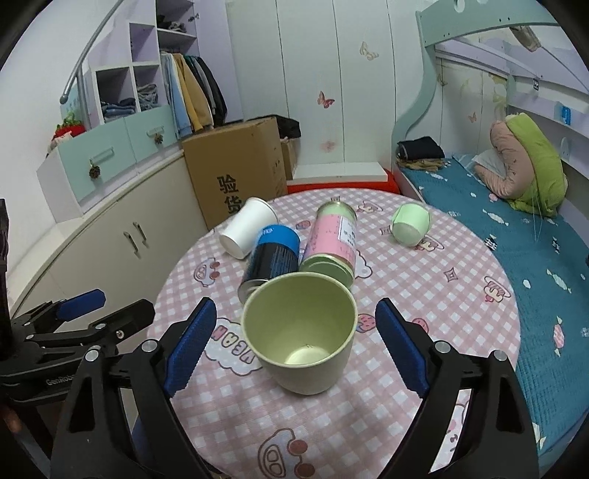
Taking depth into account, what's the distance between the point at (269, 131) and the point at (467, 187)?
Options: 207 inches | 99 inches | 23 inches | 47 inches

47 inches

From the camera's point of view, is the point at (269, 131) or the point at (441, 136) farther away?
Options: the point at (441, 136) | the point at (269, 131)

the point at (441, 136)

Say how far the point at (205, 160) is from the point at (480, 291).
Options: 45 inches | 29 inches

45 inches

Looking at this photo, is the point at (455, 144) or the point at (205, 160) farther from where the picture was taken?
Options: the point at (205, 160) | the point at (455, 144)

the point at (455, 144)

Check whether the point at (467, 187) lies at a greater depth than the point at (417, 329).
Options: Yes | No

Yes

Estimate the camera's range to the point at (480, 291).
Options: 14 inches | 9 inches

9 inches

